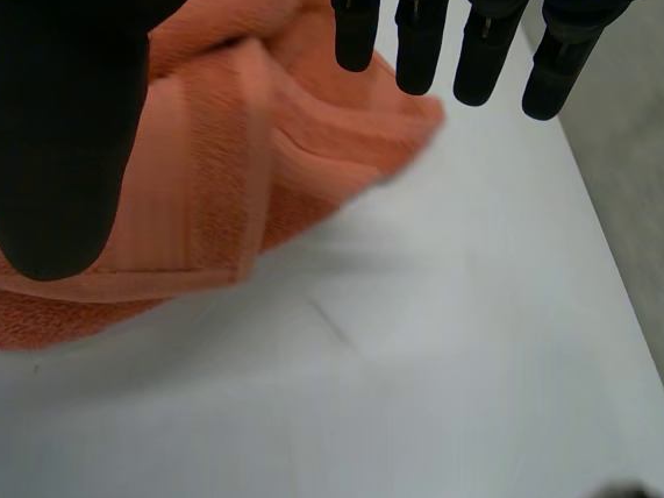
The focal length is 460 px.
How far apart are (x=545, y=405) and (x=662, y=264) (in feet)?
1.070

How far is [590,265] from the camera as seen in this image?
1.740ft

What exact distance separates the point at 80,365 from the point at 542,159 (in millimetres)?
541

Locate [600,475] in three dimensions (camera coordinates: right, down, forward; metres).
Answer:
(0.224, 0.189, 0.379)

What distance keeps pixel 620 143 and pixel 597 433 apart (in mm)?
391

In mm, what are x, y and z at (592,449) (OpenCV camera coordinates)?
(221, 170, 385)

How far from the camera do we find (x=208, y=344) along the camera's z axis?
205 millimetres

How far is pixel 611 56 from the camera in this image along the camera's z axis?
0.608 m

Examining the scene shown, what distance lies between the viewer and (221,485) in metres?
0.187

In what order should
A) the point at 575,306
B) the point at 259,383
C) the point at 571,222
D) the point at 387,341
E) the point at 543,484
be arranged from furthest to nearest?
the point at 571,222 > the point at 575,306 > the point at 543,484 > the point at 387,341 > the point at 259,383

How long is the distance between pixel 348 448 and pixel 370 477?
0.064 ft

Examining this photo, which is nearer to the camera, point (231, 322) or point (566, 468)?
point (231, 322)

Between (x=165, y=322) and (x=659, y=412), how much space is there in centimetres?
56.8

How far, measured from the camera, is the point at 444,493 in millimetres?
262

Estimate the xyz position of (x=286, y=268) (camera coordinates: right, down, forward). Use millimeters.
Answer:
(-24, 10, 248)

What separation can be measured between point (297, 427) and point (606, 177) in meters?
0.579

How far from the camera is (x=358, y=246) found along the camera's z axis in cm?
29.0

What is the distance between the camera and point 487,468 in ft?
0.962

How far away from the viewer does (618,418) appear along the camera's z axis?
43.9 cm

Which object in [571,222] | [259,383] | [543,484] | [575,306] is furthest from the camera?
[571,222]

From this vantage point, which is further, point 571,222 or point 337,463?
point 571,222

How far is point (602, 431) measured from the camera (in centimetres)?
40.9

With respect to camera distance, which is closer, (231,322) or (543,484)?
(231,322)
